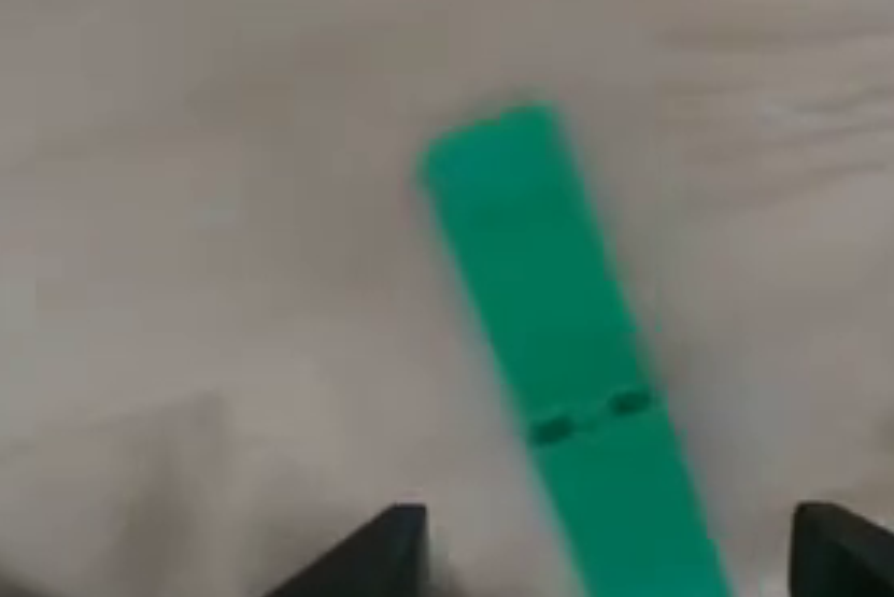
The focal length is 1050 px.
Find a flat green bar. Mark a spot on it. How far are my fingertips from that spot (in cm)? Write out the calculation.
Where the fingertips would meet: at (605, 539), depth ~ 11.0 cm
Flat green bar: at (576, 385), depth ~ 13.1 cm
Forward = object depth - fingertip depth = 13.1 - 11.0 = 2.1 cm
Right of the fingertips ~ -0.2 cm
Down from the fingertips ~ -1.5 cm
Straight-line distance = sqrt(forward**2 + right**2 + down**2) = sqrt(2.1**2 + (-0.2)**2 + (-1.5)**2) = 2.6 cm
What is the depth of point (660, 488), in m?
0.137
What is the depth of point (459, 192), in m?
0.120
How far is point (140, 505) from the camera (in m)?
0.138
